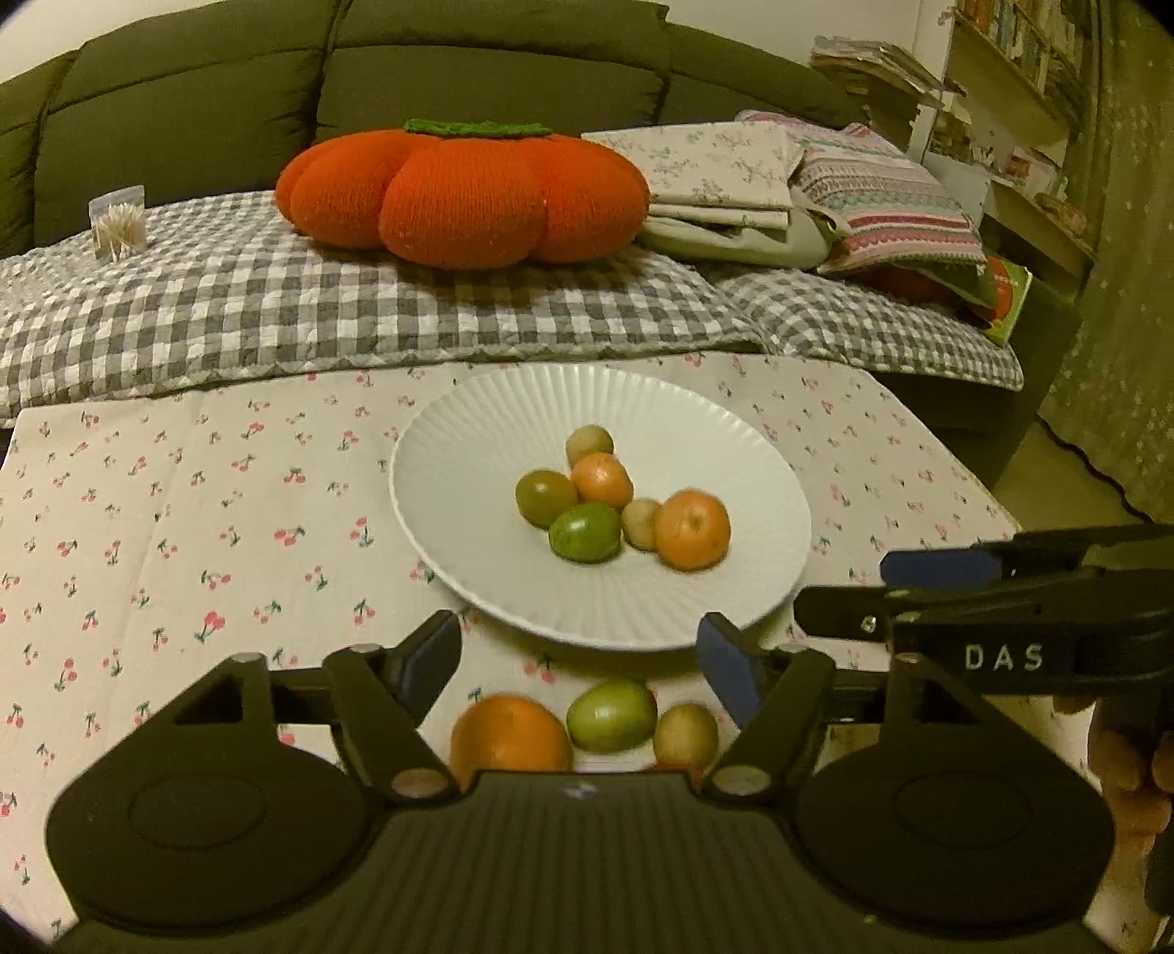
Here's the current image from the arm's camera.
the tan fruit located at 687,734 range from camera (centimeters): 18.7
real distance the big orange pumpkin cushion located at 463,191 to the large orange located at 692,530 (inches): 11.7
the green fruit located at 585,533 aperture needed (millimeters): 35
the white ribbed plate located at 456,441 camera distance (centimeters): 28.7
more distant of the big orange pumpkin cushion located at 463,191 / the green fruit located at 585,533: big orange pumpkin cushion
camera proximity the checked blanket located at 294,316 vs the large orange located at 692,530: large orange
